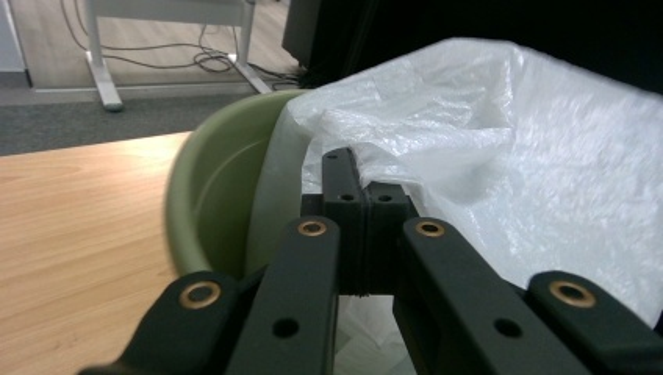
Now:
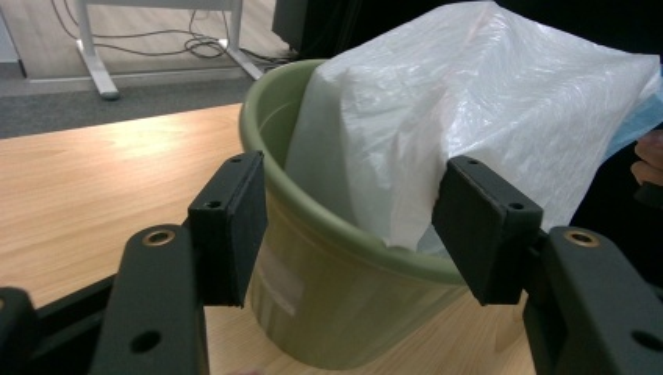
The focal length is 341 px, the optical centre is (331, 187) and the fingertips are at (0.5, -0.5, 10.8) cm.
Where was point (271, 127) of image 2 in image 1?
[239, 167]
